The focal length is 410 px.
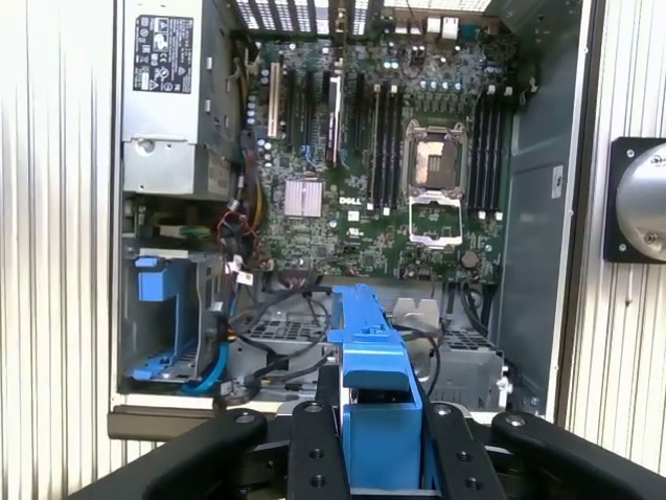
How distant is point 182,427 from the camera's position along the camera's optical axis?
14.31 inches

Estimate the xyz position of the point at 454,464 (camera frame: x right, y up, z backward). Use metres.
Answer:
(0.024, -0.043, -0.081)

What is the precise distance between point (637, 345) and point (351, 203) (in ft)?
1.396

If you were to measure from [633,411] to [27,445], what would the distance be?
0.814 meters

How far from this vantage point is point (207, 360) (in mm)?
392

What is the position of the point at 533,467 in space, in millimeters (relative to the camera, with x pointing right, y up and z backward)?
(47, -51, -95)

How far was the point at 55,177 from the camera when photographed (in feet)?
1.727

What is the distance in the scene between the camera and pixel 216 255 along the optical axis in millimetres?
435

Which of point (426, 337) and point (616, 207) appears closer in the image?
point (426, 337)

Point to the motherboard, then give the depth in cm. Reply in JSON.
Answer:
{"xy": [396, 156], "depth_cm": 49.5}

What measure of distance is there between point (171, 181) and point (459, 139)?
13.04 inches

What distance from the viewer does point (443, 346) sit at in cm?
44.4

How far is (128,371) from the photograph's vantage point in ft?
1.258

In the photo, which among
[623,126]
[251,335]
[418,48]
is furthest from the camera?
[623,126]

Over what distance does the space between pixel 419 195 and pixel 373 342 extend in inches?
15.52

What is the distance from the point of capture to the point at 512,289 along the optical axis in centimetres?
47.3

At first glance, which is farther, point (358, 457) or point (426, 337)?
point (426, 337)

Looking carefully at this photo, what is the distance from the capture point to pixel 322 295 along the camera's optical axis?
52.0cm
